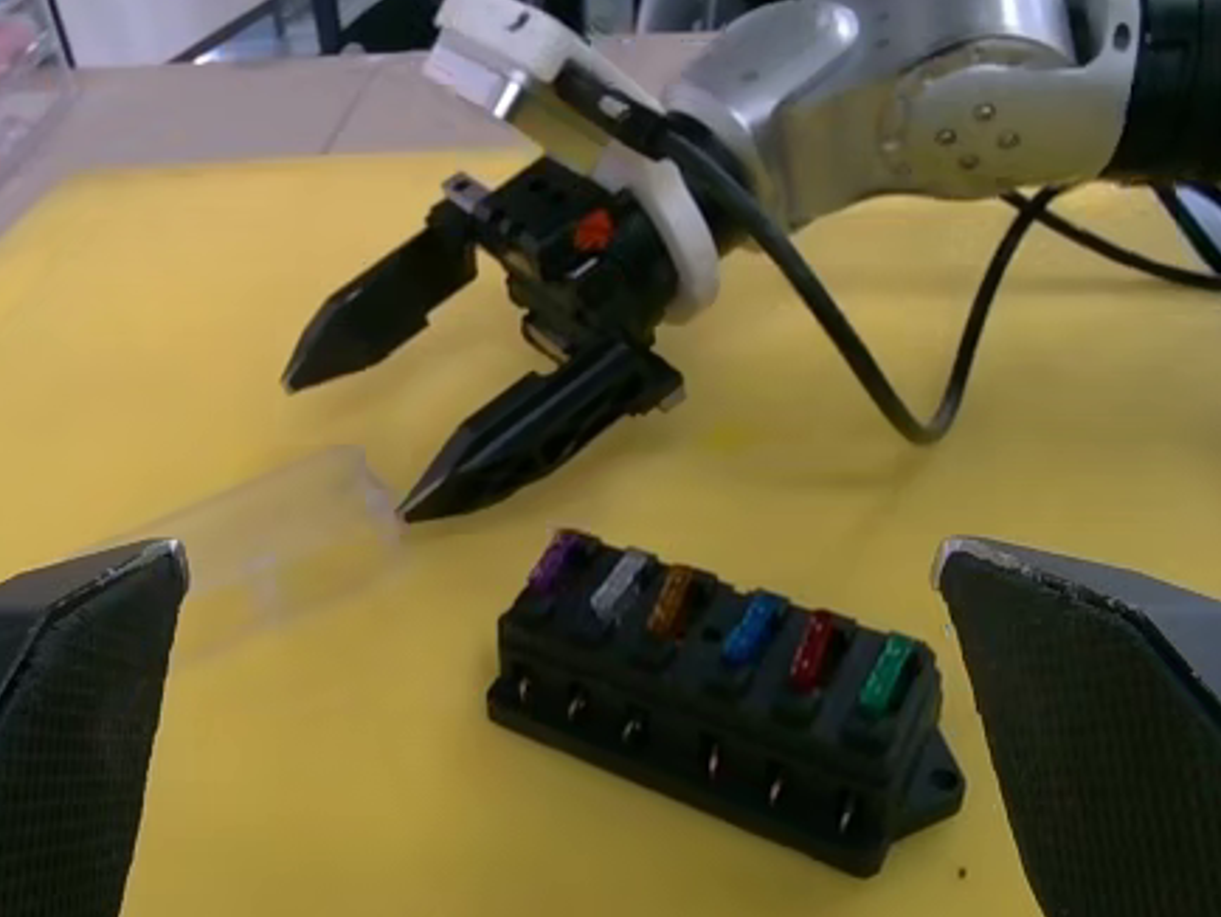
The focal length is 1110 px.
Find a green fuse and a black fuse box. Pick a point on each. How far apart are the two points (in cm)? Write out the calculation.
Green fuse: at (884, 684), depth ≈ 21.3 cm
Black fuse box: at (777, 715), depth ≈ 21.6 cm
Offset in the image plane ≈ 2.1 cm
Depth offset = 21.6 - 21.3 = 0.3 cm
Straight-line distance = √(offset in the image plane² + depth offset²) = √(2.1² + 0.3²) = 2.1 cm
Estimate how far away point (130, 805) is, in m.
0.088
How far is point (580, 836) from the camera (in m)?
0.234
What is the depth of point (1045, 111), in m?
0.293
